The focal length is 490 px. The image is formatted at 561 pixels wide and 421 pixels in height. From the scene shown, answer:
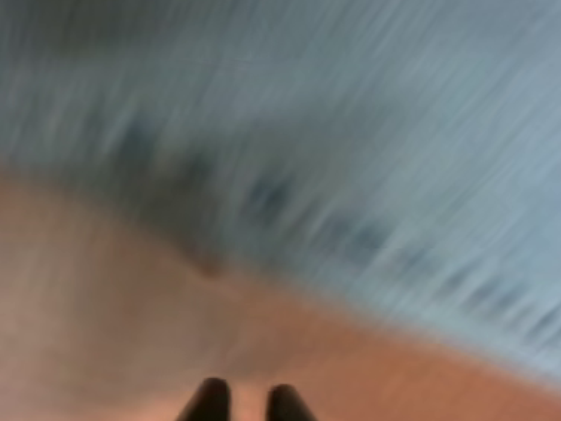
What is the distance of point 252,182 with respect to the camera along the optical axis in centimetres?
10.2

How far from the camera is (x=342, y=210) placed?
10.8 centimetres

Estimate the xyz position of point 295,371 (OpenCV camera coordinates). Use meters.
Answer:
(0.004, 0.042, 0.126)

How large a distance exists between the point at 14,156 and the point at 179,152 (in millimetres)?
32

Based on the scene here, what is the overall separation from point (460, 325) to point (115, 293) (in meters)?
0.089

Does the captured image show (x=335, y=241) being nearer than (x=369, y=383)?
Yes

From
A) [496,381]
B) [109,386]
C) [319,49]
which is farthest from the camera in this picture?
[496,381]

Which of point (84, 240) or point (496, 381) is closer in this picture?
point (84, 240)

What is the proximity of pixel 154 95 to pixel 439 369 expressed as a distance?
0.344 ft

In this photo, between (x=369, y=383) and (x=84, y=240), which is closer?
(x=84, y=240)

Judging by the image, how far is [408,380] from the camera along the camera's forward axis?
0.443 feet

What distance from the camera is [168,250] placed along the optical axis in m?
0.105

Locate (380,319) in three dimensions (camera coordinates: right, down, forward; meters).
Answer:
(0.025, 0.028, 0.124)

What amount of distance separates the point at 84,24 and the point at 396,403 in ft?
0.407

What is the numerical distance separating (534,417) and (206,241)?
121mm

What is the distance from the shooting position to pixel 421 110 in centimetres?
10.2

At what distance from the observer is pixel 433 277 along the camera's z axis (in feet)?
0.397

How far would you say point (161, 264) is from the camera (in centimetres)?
10.6

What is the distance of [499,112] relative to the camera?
10.5 centimetres

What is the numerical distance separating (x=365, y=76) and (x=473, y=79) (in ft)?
0.076

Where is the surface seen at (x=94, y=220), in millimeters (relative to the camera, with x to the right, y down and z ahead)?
(-39, 2, 99)

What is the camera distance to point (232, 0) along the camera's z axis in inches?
3.40

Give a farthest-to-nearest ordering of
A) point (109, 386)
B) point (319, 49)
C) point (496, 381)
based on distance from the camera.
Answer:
point (496, 381) > point (109, 386) > point (319, 49)
